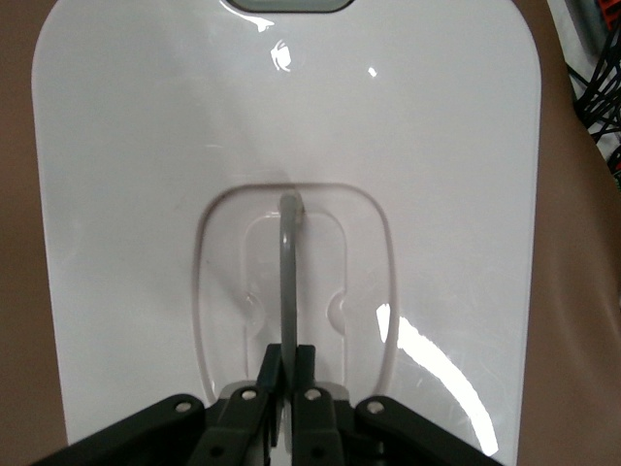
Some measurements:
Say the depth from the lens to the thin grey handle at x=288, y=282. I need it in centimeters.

It's about 15.6cm away.

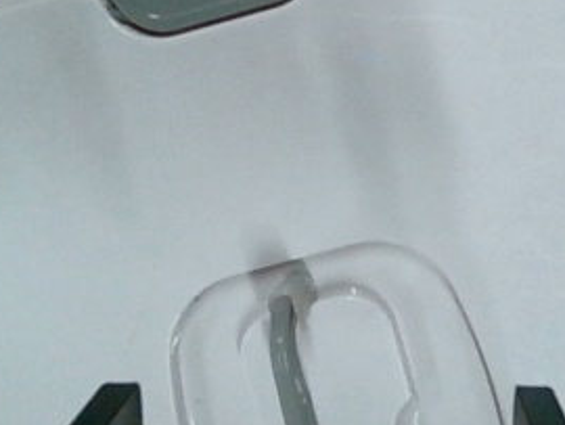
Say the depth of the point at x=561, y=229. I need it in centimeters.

It's about 23.0cm away.

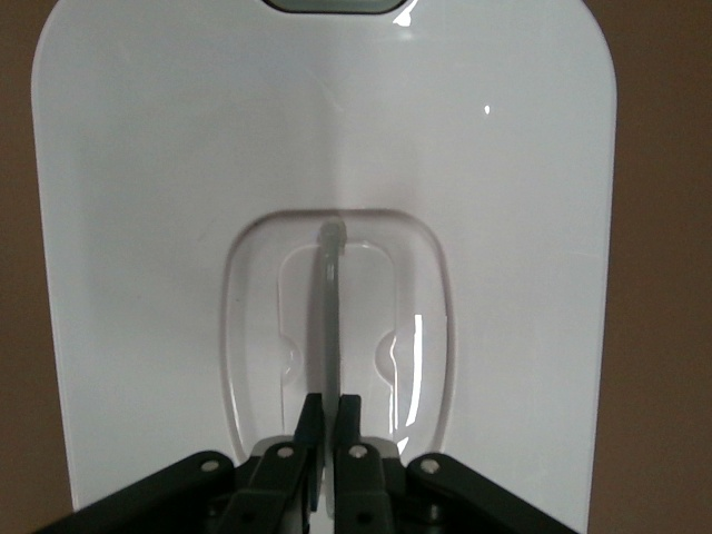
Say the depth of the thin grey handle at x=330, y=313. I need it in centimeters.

It's about 17.7cm away.

